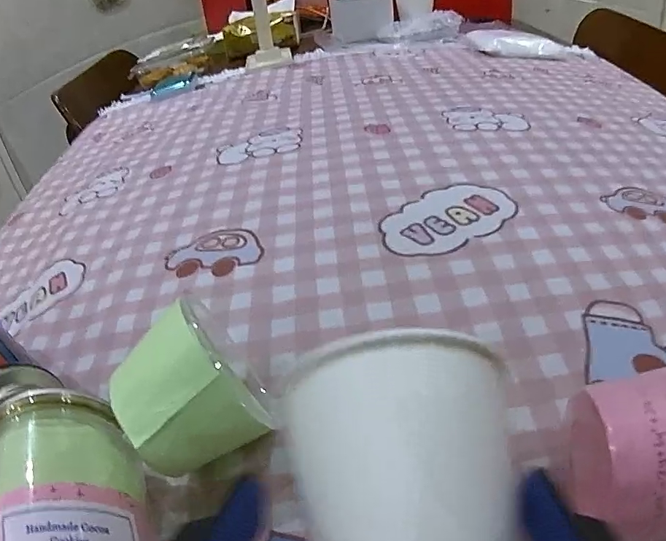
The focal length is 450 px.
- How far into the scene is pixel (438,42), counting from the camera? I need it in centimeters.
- Approx. 63.1 cm
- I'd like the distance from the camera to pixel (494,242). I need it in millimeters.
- Approx. 249 mm
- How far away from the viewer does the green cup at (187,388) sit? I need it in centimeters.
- Approx. 13.7 cm
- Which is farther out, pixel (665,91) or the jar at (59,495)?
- Pixel (665,91)
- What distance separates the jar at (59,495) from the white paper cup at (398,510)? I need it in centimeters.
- Approx. 9.8 cm
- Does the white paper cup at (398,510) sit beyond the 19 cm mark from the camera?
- No
